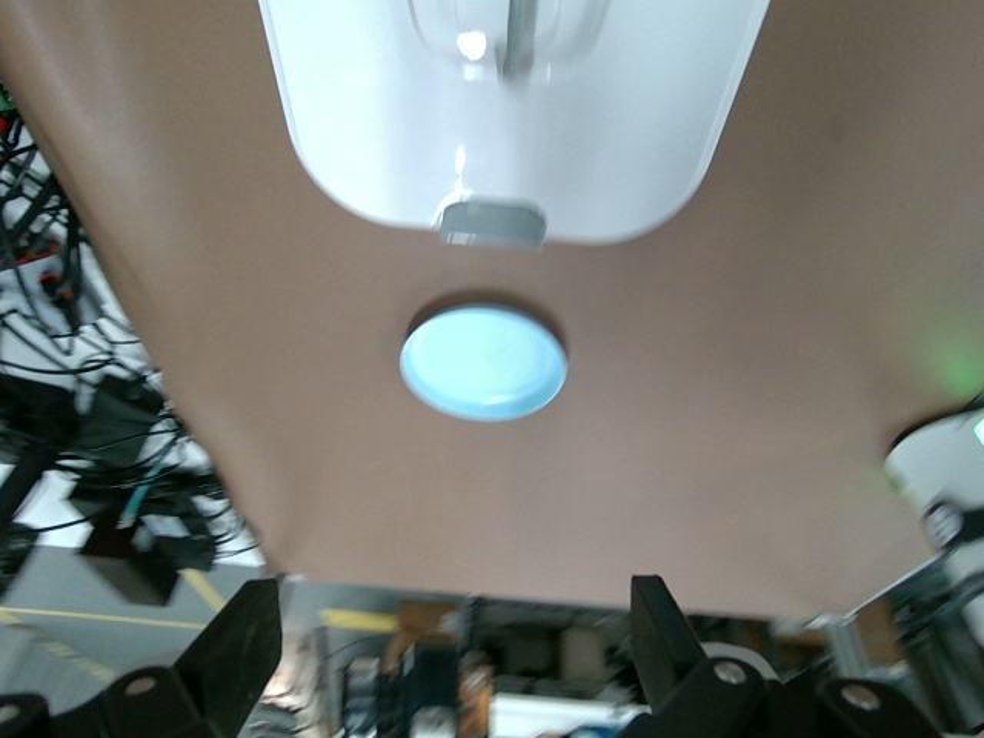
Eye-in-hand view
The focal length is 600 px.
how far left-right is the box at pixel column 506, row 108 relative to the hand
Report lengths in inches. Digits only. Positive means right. 0.7
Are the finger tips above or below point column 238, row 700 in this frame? above
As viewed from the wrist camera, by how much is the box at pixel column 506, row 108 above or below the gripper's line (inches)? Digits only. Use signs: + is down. -7.1
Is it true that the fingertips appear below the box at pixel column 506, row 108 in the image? yes
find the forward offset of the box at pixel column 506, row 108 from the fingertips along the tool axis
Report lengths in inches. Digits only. 6.8
